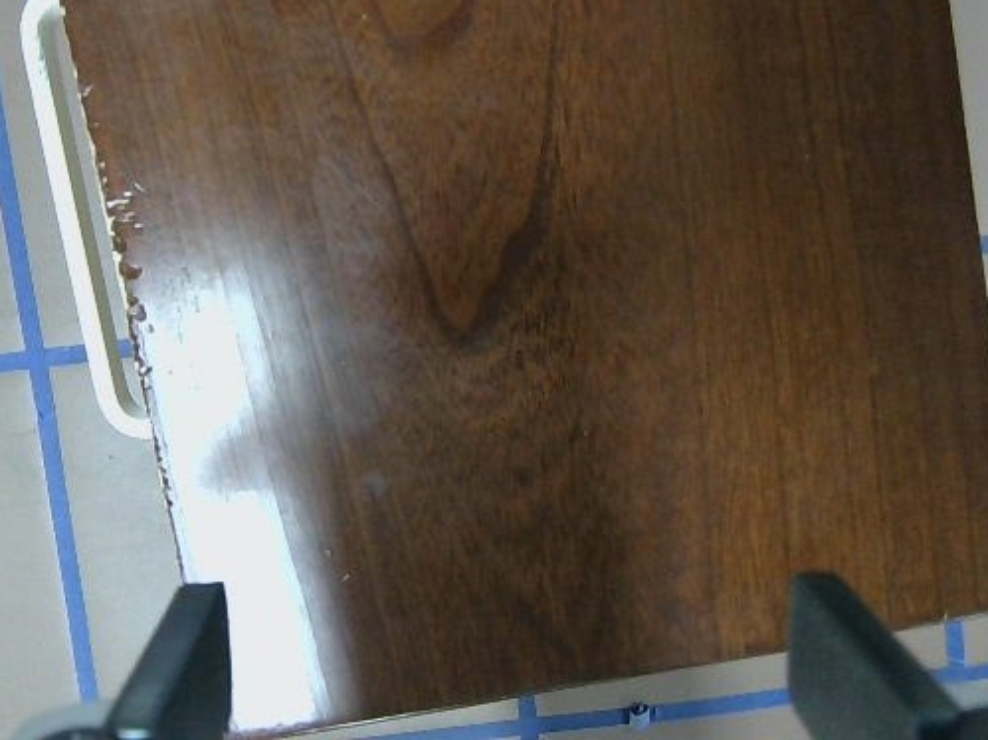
| TCP lateral offset to the handle at (40, 16) | 153 mm to the left |
| the handle at (40, 16) along-axis distance ahead of gripper | 180 mm |
